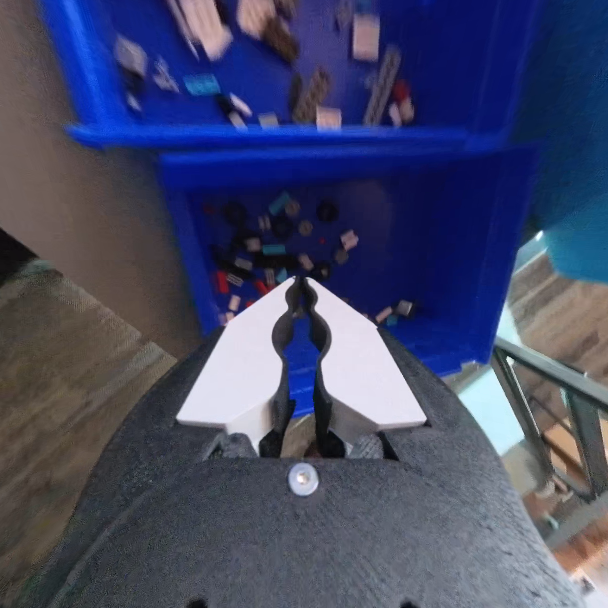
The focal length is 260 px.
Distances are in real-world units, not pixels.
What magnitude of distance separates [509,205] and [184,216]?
0.282m

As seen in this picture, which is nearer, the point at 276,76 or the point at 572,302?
the point at 276,76

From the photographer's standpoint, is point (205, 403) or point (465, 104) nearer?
point (205, 403)

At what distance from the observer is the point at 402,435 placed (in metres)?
0.063

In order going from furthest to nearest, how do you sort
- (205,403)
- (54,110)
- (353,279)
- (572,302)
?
(572,302), (353,279), (54,110), (205,403)

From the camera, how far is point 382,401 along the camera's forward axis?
0.071 meters

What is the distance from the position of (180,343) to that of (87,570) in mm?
274

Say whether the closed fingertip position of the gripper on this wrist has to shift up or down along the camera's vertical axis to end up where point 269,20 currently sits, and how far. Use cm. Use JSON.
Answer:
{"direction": "up", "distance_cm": 20.8}

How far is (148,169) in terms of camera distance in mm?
224

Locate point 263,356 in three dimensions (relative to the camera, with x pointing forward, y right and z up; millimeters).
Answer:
(84, -13, -17)

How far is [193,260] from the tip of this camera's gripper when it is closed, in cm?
11.3

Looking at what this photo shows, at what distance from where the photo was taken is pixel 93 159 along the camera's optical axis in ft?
0.696

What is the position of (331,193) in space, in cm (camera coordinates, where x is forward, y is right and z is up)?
(26.9, 2.9, 11.6)

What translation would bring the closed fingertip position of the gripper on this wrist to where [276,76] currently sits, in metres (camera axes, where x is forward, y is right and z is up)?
(0.068, -0.022, 0.182)

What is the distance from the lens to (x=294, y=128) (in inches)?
6.02

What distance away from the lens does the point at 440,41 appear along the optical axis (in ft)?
0.720

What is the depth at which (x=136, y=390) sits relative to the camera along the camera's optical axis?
3.800 ft

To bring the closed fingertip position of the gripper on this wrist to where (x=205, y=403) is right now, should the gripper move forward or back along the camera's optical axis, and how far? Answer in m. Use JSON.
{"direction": "back", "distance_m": 0.085}

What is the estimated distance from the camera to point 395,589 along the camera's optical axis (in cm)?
3.9

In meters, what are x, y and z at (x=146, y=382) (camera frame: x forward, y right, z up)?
(1.157, -0.716, -0.354)

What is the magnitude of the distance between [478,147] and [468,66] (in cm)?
7.2

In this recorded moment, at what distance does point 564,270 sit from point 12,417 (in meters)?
1.821

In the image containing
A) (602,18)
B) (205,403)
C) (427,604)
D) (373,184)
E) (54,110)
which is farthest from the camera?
(373,184)

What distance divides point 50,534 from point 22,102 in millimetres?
2045

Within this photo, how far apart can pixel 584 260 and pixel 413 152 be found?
12.86 inches

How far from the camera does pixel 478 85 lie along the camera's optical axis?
0.197 m

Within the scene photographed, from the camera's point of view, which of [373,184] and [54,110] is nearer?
[54,110]
